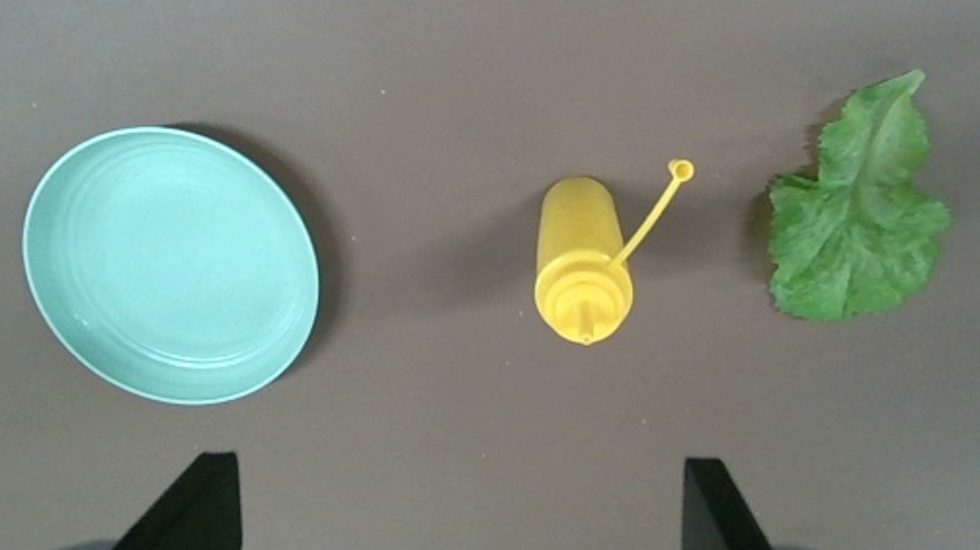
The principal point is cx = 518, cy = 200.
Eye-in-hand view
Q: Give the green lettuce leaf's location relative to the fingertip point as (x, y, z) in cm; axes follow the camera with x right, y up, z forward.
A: (22.9, 3.0, 32.4)
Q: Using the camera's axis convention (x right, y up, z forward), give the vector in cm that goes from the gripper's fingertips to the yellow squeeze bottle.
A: (4.2, 1.8, 19.1)
